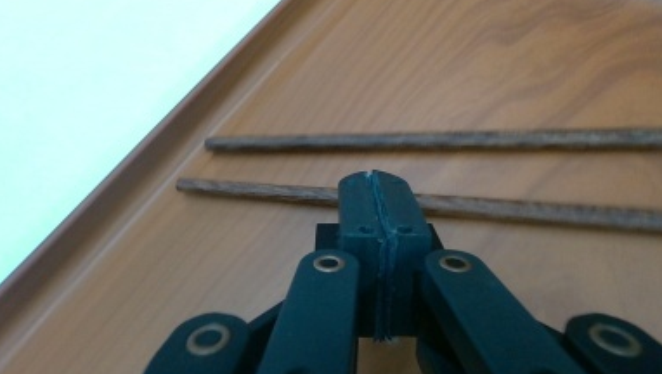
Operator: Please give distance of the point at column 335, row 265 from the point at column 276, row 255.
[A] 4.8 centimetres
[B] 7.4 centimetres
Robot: A
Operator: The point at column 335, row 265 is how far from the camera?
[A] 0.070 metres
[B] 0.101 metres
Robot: A
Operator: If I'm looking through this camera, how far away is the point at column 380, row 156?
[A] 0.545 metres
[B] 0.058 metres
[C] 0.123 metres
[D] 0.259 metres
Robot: C
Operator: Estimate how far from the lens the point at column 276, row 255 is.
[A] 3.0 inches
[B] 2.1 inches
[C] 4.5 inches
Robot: C
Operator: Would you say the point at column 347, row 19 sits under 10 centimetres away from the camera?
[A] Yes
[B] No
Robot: B
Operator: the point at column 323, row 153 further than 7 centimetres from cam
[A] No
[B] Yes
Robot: B
